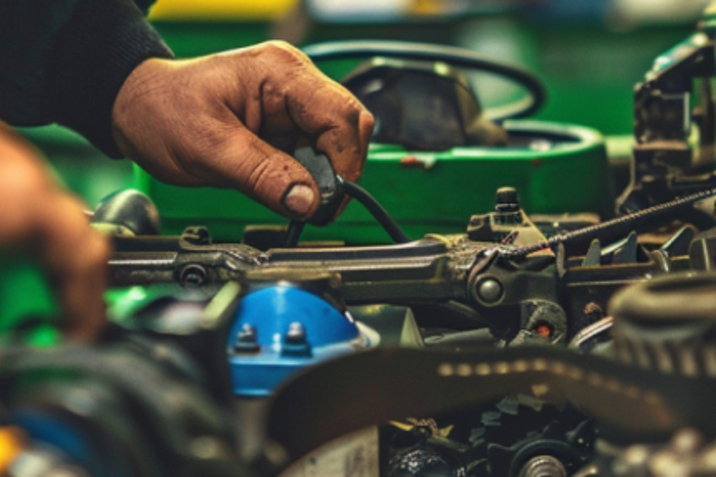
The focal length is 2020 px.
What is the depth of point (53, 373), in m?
0.948
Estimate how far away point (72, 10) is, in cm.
156.2
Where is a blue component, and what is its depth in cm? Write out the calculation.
Position in the image: (284, 338)
Edges: (231, 360), (343, 312)
Size in the image = sqrt((343 - 231)**2 + (360 - 312)**2) = 122 px
Actual size ~ 7.2 cm
Depth = focal length * actual size / size in the image = 2020 * 7.2 / 122 = 119.2 cm
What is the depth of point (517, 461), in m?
1.219
